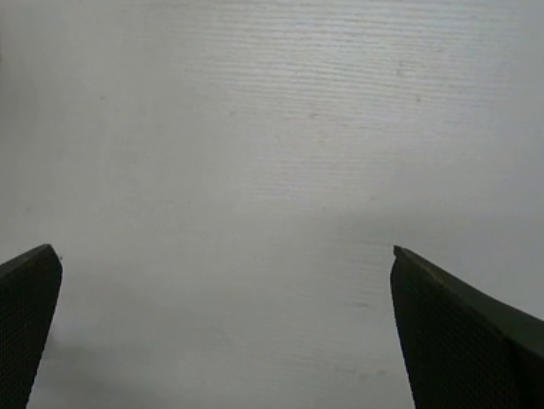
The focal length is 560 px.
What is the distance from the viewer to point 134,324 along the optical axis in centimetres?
46.8

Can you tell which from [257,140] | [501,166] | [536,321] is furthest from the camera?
[257,140]

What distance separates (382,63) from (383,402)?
0.255 metres

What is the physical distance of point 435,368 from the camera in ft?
0.391

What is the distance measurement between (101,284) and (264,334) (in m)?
0.147

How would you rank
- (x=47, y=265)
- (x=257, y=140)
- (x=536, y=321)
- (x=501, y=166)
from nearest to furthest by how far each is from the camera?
(x=536, y=321)
(x=47, y=265)
(x=501, y=166)
(x=257, y=140)

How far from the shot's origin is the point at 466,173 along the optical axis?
1.337ft

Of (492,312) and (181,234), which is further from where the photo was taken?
(181,234)

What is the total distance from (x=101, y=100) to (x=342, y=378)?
0.985 ft

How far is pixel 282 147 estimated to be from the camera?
17.14 inches

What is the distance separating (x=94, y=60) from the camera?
1.535 feet

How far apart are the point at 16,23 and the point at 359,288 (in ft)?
1.229

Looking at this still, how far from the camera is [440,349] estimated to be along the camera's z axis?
4.51 inches

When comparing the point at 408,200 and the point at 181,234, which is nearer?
the point at 408,200

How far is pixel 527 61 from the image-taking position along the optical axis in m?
0.396

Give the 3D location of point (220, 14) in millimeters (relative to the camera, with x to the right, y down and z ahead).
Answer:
(-42, -151, 443)

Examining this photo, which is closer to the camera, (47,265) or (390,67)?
(47,265)

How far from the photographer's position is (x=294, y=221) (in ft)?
1.429

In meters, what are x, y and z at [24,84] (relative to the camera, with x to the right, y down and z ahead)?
(-0.220, -0.106, 0.484)

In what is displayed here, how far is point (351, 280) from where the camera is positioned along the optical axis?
1.403 feet

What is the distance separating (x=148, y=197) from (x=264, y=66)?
143mm

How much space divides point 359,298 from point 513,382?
346 millimetres

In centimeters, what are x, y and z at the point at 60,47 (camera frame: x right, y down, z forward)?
(-18.4, -13.6, 47.5)
